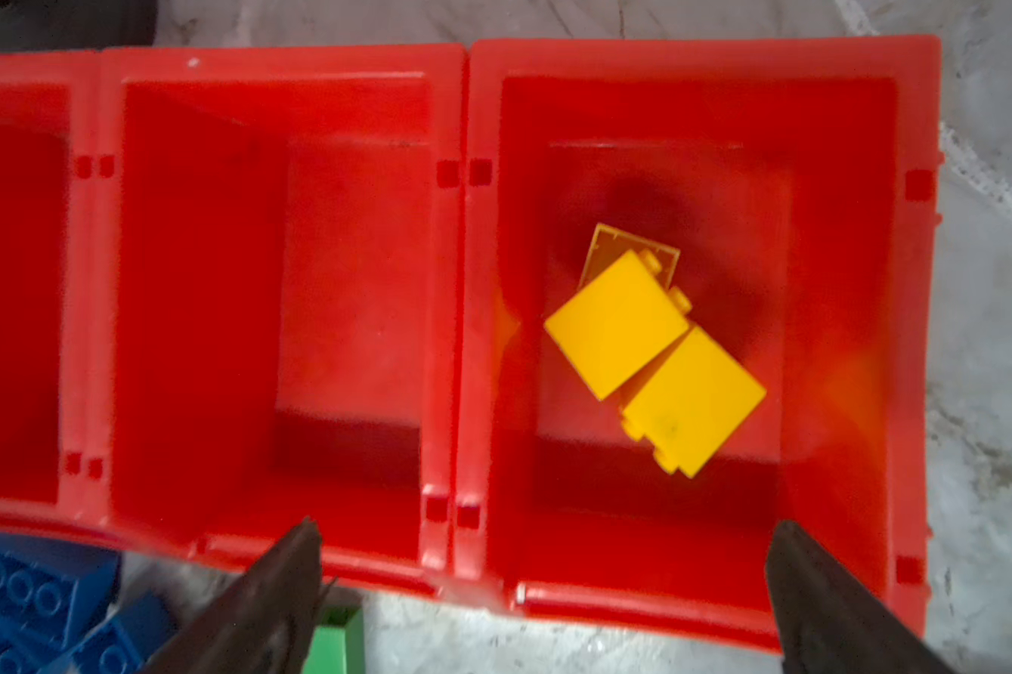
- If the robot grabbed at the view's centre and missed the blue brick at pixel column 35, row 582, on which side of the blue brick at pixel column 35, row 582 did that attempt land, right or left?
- right
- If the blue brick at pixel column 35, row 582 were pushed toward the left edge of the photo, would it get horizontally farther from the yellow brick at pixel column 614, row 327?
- yes
